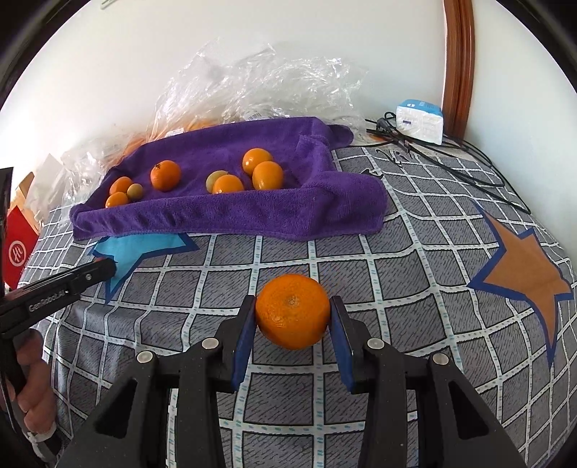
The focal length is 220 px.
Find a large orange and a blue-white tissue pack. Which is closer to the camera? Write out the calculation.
Large orange: pixel (293, 307), depth ≈ 10.1 cm
Blue-white tissue pack: pixel (419, 119), depth ≈ 29.4 cm
Depths: 10.1 < 29.4
Closer: large orange
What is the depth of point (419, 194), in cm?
20.6
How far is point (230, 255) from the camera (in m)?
0.17
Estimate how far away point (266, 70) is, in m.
0.33
